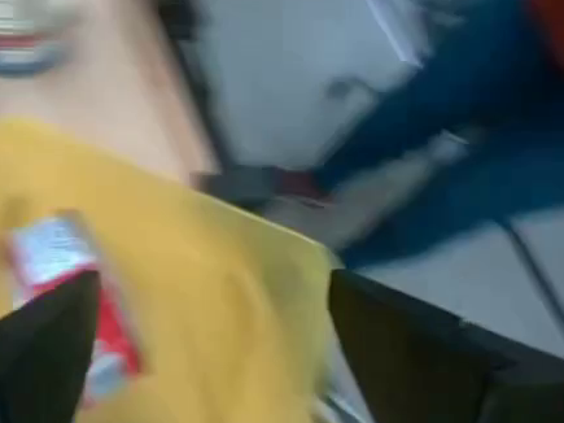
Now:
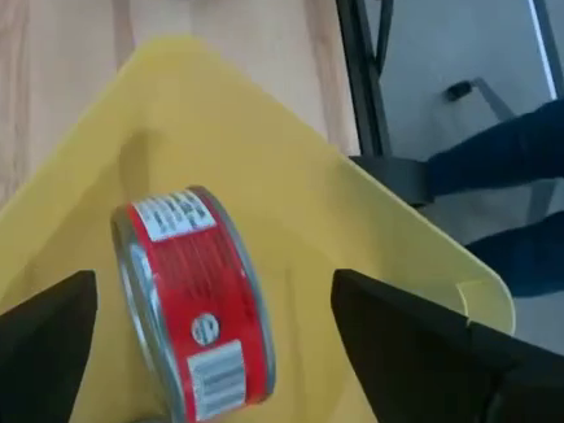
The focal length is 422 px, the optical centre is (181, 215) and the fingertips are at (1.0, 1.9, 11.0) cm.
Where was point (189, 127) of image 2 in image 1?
[49, 186]
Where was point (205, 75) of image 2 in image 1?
[42, 144]
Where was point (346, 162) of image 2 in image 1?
[189, 191]
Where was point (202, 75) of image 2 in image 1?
[40, 144]
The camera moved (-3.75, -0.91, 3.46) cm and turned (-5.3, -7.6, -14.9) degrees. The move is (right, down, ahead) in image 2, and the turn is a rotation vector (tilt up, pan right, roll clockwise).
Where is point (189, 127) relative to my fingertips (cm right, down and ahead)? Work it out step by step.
Same point in image 1: (49, 186)
Lens distortion: small
Corrected for the turn = (49, 186) rotated by (5.3, 7.6, 14.9) degrees = (123, 123)
Disparity in x = 123 − 189 = -66 px
Pixels from centre = 123 − 181 = -58 px
Depth = (focal length × move right − pixels from centre × move ahead) / disparity = (422 × (-3.75) − (-58) × 3.46) / (-66) = (-1582.5 − (-200.68)) / (-66) = -1381.82 / (-66) = 20.9 cm
Right of the camera = (x − centre x) × depth / focal length = (189 − 181) × 20.9 / 422 = 0.4 cm
Down from the camera = (y − centre y) × depth / focal length = (127 − 215) × 20.9 / 422 = -4.4 cm
From the fingertips = (right, down, depth) − fingertips = (0.4, -4.4, 20.9) − (1.0, 1.9, 11.0) = (-0.6, -6.3, 9.9) cm
Would closing now pinch that exact spot? no
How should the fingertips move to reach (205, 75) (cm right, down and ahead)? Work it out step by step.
Same point in image 1: (42, 144)
Lens distortion: small
Corrected for the turn = (42, 144) rotated by (5.3, 7.6, 14.9) degrees = (126, 80)
Disparity in x = 126 − 205 = -79 px
Pixels from centre = 126 − 181 = -55 px
Depth = (focal length × move right − pixels from centre × move ahead) / disparity = (422 × (-3.75) − (-55) × 3.46) / (-79) = (-1582.5 − (-190.3)) / (-79) = -1392.2 / (-79) = 17.6 cm
Right of the camera = (x − centre x) × depth / focal length = (205 − 181) × 17.6 / 422 = 1.0 cm
Down from the camera = (y − centre y) × depth / focal length = (75 − 215) × 17.6 / 422 = -5.8 cm
From the fingertips = (right, down, depth) − fingertips = (1.0, -5.8, 17.6) − (1.0, 1.9, 11.0) = (0.0, -7.7, 6.6) cm
Would closing now pinch that exact spot? no
